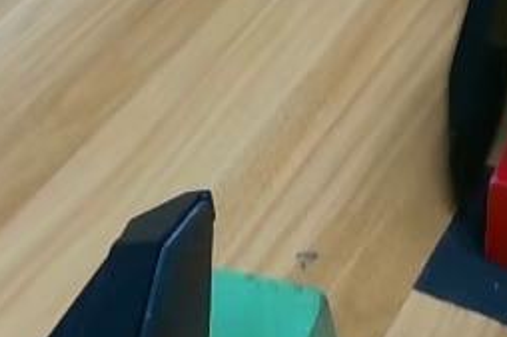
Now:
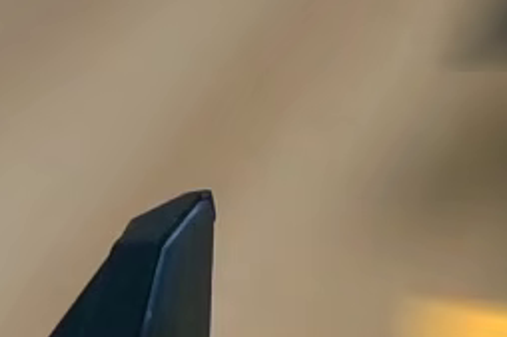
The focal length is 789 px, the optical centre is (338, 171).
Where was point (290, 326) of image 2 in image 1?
[404, 39]
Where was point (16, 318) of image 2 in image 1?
[117, 29]
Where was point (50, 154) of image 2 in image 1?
out of view
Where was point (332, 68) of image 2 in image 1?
out of view
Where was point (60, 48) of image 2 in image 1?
out of view
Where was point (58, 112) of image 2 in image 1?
out of view
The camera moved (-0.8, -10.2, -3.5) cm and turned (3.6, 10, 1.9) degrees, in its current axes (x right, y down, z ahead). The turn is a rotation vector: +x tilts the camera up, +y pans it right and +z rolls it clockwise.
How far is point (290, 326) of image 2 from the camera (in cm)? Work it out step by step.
Match in image 1: (404, 39)
Lens distortion: small
With the camera's turn undone = (404, 39) rotated by (-3.6, -10, -1.9) degrees = (262, 90)
Parallax in y = 90 − 326 = -236 px
Pixels from centre = 90 − 171 = -81 px
Depth = (focal length × move down − pixels from centre × move ahead) / parallax = (789 × (-10.2) − (-81) × (-3.5)) / (-236) = (-8047.8 − 283.5) / (-236) = -8331.3 / (-236) = 35.3 cm
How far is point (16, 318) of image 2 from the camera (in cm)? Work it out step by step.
Match in image 1: (117, 29)
Lens distortion: small
With the camera's turn undone = (117, 29) rotated by (-3.6, -10, -1.9) degrees = (-42, 82)
Parallax in y = 82 − 318 = -236 px
Pixels from centre = 82 − 171 = -89 px
Depth = (focal length × move down − pixels from centre × move ahead) / parallax = (789 × (-10.2) − (-89) × (-3.5)) / (-236) = (-8047.8 − 311.5) / (-236) = -8359.3 / (-236) = 35.4 cm
